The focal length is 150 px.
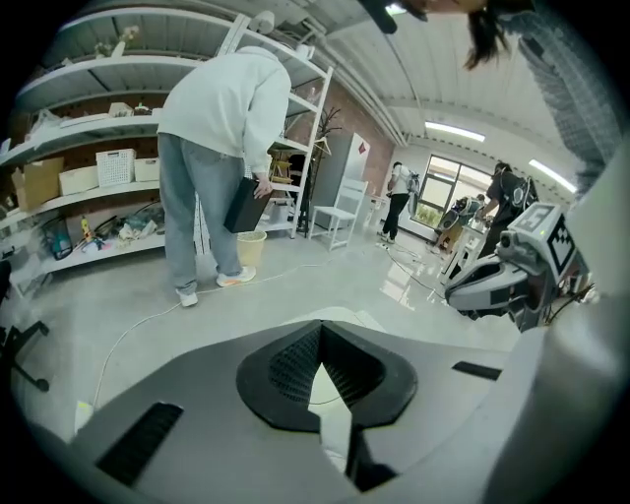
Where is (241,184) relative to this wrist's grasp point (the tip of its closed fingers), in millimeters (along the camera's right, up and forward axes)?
(-350, 365, 495)

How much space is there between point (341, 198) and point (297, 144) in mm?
1136

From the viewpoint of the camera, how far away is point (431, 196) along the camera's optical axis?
12.634 ft

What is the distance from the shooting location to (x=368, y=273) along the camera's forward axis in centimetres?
149.6

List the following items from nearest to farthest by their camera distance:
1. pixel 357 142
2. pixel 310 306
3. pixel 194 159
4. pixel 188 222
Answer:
1. pixel 194 159
2. pixel 188 222
3. pixel 310 306
4. pixel 357 142

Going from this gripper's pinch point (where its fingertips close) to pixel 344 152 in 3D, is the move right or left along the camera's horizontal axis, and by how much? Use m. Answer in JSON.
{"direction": "right", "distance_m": 0.389}

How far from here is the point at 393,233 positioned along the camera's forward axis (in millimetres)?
2649

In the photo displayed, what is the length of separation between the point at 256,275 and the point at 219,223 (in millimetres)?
527

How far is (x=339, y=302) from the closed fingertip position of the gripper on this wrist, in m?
0.99

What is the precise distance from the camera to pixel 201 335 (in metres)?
0.57

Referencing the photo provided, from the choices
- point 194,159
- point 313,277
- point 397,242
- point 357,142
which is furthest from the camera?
point 397,242

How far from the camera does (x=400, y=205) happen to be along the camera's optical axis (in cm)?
241.0

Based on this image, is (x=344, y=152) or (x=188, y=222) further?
(x=344, y=152)

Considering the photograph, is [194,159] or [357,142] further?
[357,142]

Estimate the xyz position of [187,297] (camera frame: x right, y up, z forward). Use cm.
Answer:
(-72.5, -25.3, 66.5)

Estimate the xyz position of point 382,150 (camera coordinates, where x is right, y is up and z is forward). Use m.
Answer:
(1.842, 2.886, 3.506)

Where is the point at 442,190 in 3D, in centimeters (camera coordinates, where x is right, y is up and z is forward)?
(388.7, 193.0, 361.0)

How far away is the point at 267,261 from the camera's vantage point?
126.8 cm

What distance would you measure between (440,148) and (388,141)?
1.60 metres

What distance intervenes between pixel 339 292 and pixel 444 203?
4911 millimetres

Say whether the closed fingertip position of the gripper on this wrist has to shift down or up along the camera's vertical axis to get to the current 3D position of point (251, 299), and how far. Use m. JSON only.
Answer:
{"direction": "down", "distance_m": 0.242}

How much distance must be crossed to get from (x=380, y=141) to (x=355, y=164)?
2280 mm

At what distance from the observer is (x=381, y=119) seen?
2.59m

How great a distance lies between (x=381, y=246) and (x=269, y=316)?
207.5 centimetres

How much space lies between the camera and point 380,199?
3.12m

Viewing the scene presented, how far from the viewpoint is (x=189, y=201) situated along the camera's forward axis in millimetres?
561
